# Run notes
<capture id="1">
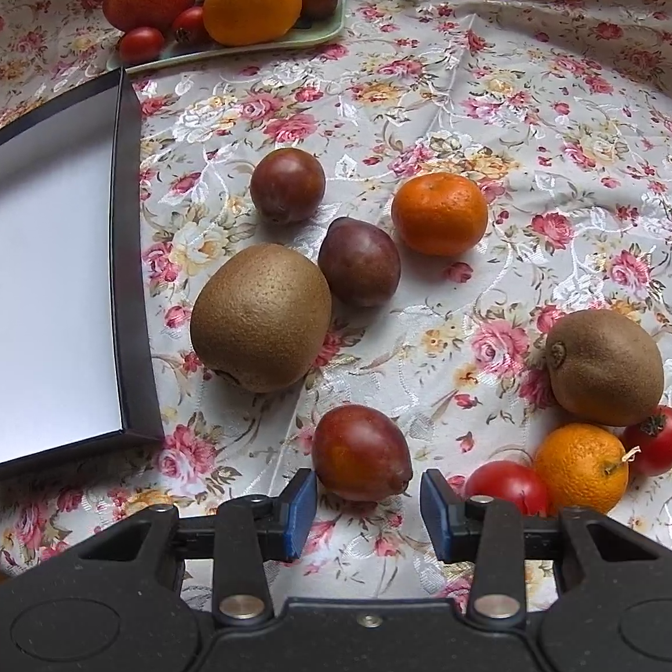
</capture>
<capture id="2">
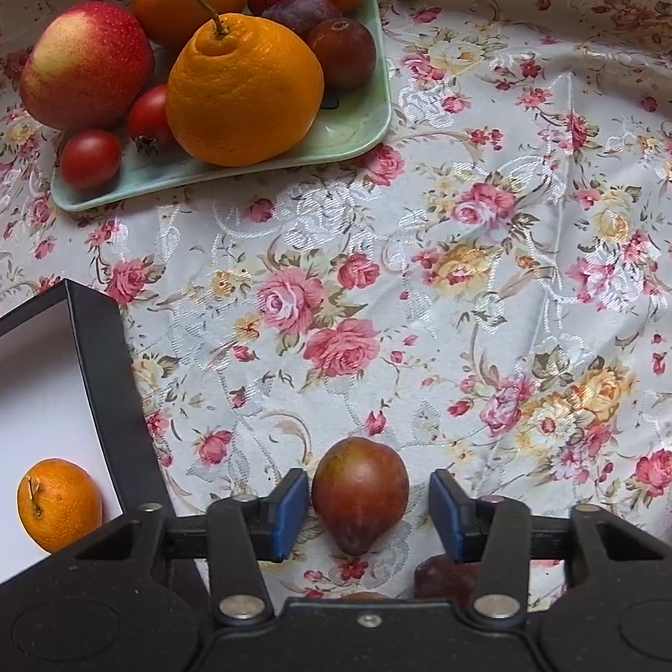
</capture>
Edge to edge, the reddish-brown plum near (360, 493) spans 3.7 centimetres.
